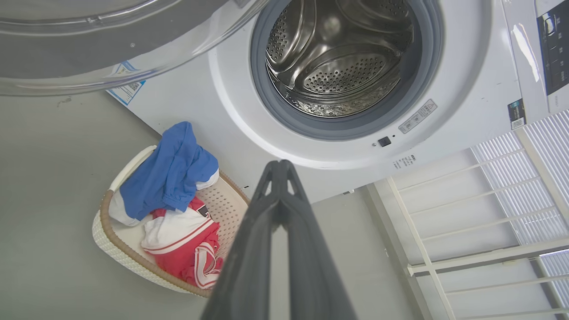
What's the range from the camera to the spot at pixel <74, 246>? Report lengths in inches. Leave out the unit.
15.2
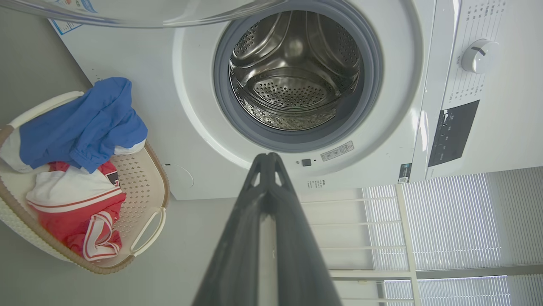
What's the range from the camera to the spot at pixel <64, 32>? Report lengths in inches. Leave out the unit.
16.4
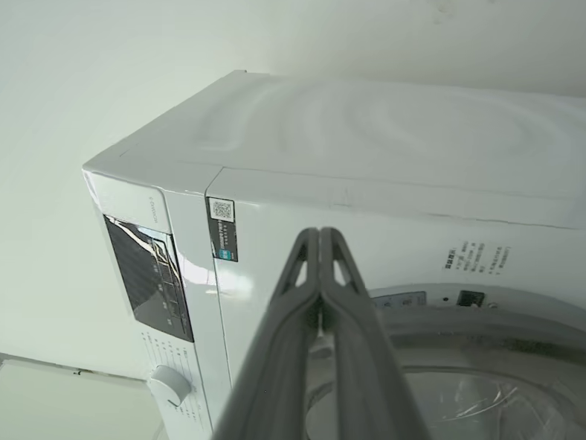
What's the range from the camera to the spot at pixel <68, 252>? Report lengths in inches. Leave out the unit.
48.3
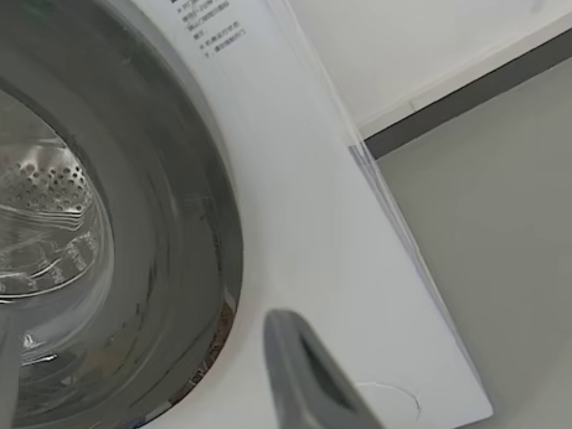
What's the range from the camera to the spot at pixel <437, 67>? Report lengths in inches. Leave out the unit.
42.2
